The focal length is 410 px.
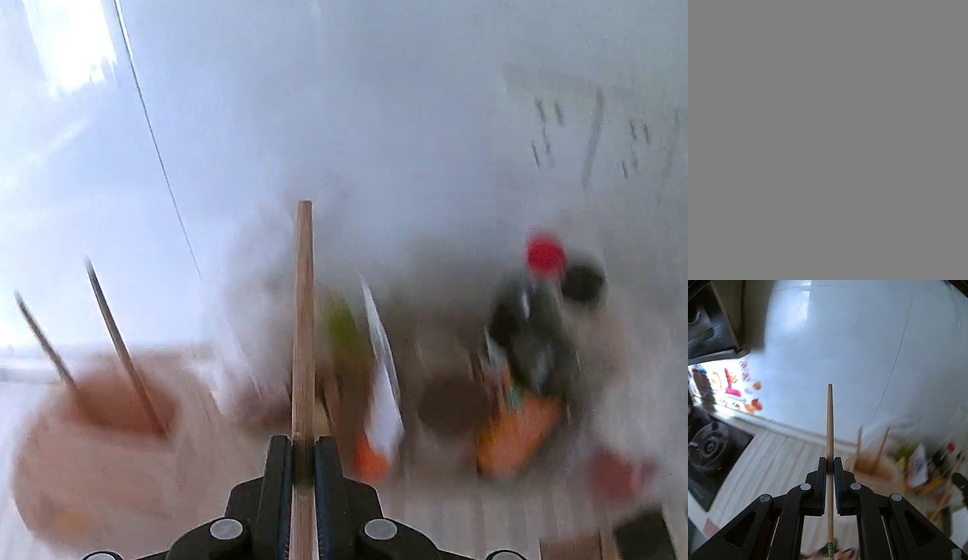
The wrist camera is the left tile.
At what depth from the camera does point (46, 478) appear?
0.566 ft

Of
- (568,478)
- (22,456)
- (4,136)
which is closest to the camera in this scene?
(22,456)

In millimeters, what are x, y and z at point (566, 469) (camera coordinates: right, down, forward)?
(219, 169, 321)

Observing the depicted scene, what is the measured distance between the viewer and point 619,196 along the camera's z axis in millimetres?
285

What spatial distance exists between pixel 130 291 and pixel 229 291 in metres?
0.12

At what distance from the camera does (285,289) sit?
13.76 inches

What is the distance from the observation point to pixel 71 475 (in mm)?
177

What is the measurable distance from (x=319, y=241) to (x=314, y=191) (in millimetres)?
44

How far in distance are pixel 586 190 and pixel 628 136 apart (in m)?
0.06

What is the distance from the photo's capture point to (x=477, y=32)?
0.728 feet

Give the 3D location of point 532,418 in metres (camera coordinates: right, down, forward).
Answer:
(0.145, 0.099, 0.276)

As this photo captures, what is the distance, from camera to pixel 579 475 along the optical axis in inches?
12.62

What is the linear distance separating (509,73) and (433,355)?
258 mm

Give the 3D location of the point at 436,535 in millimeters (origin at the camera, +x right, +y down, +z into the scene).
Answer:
(91, 231, 320)

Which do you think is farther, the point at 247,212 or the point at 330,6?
the point at 247,212

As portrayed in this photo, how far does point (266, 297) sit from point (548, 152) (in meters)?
0.26

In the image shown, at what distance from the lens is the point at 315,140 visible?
0.28 meters

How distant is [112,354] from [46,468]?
0.29 m

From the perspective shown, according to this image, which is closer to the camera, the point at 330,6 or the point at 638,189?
the point at 330,6

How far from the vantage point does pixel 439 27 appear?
0.733 ft

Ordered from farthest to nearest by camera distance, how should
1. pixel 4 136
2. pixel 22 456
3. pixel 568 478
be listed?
pixel 568 478
pixel 4 136
pixel 22 456

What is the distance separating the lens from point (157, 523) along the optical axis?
16.0 cm

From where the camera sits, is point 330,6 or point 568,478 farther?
point 568,478
